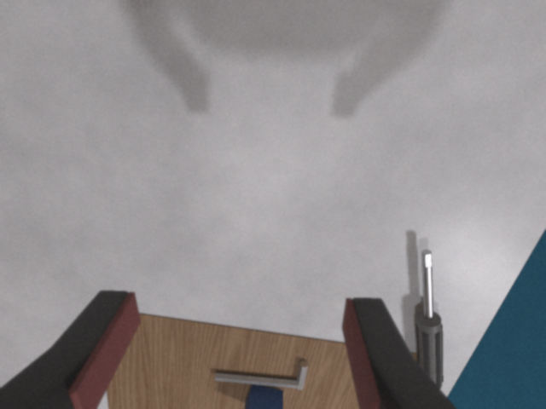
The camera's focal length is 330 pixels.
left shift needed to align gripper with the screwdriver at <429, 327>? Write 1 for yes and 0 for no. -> 0
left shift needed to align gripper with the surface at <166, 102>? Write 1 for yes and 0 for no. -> 1
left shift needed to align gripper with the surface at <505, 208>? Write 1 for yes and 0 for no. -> 0
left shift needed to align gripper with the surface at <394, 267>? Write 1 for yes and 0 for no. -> 0
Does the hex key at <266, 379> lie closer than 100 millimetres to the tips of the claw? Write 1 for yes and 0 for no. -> 0
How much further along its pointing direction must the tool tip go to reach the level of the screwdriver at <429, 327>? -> It's 9.1 centimetres.
